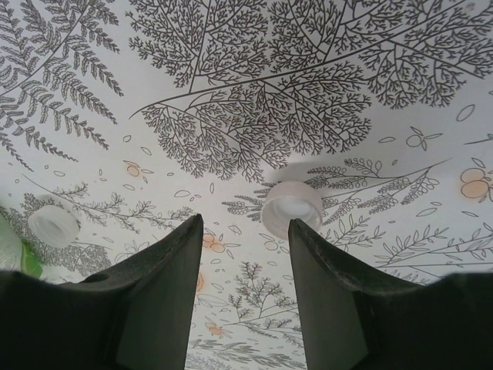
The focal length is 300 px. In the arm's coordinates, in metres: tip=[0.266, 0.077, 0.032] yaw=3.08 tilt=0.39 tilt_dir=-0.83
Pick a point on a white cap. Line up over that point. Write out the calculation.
White cap: pixel (292, 207)
Spot straight below the gripper: (256, 196)
Gap right in the picture ≈ 0.020 m
Gap up in the picture ≈ -0.001 m
Picture right, in the arm's axes = (cos(yaw), sin(yaw)) = (cos(3.08), sin(3.08)) = (-0.998, 0.062)
Picture up, in the arm's axes = (-sin(yaw), cos(yaw)) = (-0.062, -0.998)
Move = gap right × picture right + gap up × picture up = 0.020 × (-0.998, 0.062) + (-0.001) × (-0.062, -0.998) = (-0.020, 0.002) m
Target = tip + move = (0.266, 0.077) + (-0.020, 0.002) = (0.246, 0.079) m
Distance to move = √((-0.020)² + 0.002²) = 0.02010 m
Lined up to begin with (within 0.02 m)? 0.02010 ≥ 0.02, so no
